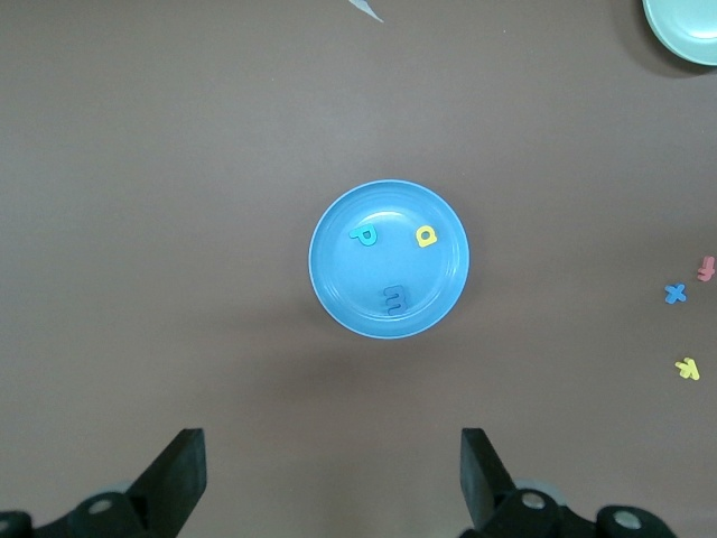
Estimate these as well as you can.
**Question:** Say the depth of the spot at pixel column 472, row 371.
**Answer:** 587 millimetres.

**Question:** Give the pixel coordinates of a blue plate. If it isn't there, say "skip".
**Answer:** column 336, row 286

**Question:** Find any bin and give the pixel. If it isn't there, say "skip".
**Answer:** skip

